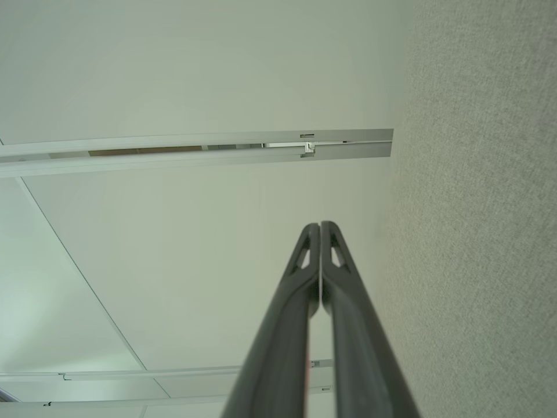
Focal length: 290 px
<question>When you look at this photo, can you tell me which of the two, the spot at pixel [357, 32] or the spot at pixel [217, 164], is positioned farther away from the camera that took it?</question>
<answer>The spot at pixel [217, 164].</answer>
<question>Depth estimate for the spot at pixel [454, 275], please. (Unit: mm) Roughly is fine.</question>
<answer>~230 mm.</answer>
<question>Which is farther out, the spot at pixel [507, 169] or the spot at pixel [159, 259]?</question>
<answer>The spot at pixel [159, 259].</answer>
